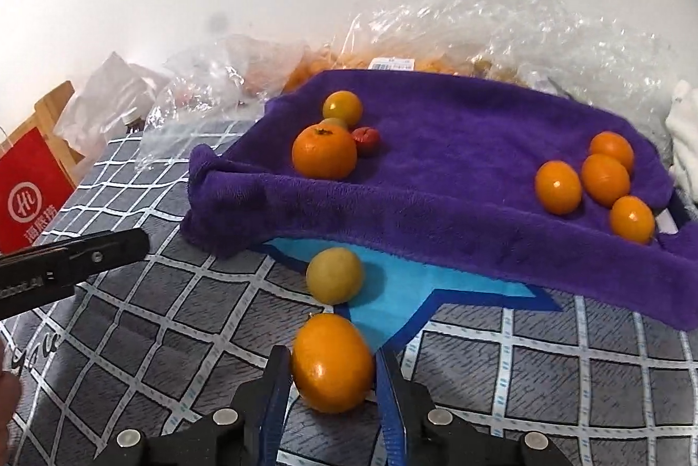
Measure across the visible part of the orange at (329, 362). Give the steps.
Real span ≈ 3.7 cm
Endpoints: (308, 319), (353, 408)
Span in pixels = √((353 - 308)² + (408 - 319)²) = 100 px
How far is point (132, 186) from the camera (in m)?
0.28
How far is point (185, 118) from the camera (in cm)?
31.2
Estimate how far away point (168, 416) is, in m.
0.12
